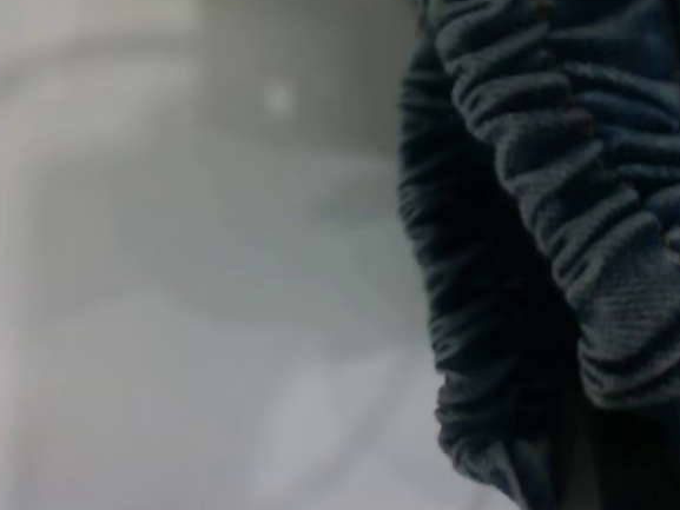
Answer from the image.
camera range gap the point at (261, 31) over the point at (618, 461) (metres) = 0.165
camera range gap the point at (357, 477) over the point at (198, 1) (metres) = 0.043
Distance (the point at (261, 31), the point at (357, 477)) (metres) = 0.179
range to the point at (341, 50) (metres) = 0.263
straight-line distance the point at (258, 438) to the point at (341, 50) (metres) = 0.154
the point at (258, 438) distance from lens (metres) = 0.289
